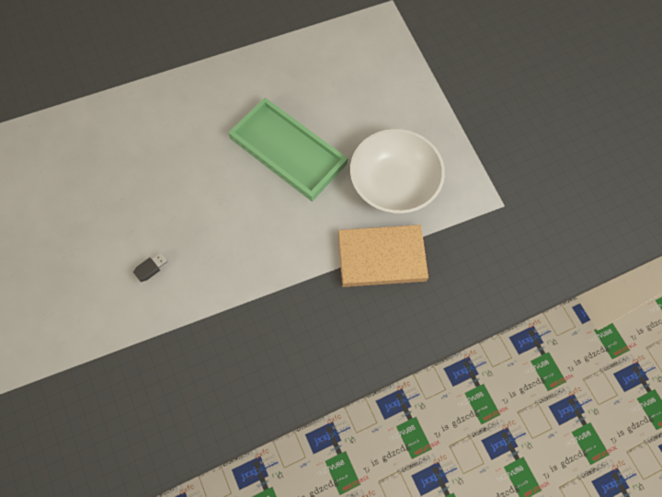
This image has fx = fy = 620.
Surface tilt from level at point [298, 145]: 0 deg
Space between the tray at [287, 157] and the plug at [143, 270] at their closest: 15.0 centimeters
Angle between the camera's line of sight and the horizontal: 69 deg
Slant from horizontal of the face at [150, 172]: 0 deg
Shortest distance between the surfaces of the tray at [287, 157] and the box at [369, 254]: 4.8 centimeters
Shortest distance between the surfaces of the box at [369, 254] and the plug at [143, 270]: 18.2 centimeters
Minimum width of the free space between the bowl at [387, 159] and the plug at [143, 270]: 21.2 centimeters
